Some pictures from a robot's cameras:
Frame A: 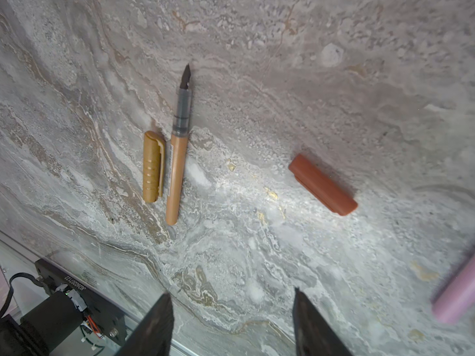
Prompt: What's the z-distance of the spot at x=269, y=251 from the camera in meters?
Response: 0.17m

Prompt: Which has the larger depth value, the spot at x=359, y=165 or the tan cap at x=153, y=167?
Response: The tan cap at x=153, y=167

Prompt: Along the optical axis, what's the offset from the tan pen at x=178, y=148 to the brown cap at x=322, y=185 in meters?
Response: -0.03m

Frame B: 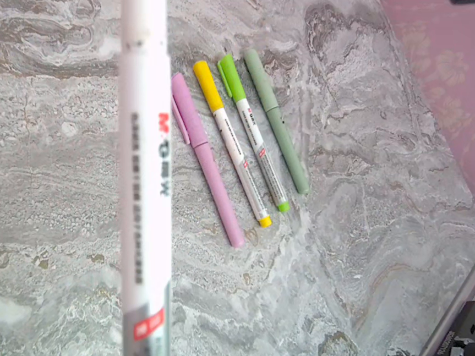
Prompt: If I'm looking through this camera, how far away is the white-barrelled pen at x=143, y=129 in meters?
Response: 0.07m

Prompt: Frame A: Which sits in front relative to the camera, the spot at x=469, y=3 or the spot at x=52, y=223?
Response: The spot at x=469, y=3

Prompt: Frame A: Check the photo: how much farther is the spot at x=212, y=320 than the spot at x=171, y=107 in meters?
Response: 0.07m

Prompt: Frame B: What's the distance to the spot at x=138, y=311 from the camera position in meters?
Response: 0.07m

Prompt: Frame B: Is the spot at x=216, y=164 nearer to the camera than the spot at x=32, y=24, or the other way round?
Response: The spot at x=32, y=24

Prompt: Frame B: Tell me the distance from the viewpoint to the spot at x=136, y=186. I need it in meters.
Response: 0.07m

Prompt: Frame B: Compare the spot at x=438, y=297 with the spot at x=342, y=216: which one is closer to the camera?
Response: The spot at x=342, y=216

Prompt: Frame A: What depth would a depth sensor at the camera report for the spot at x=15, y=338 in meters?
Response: 0.26m

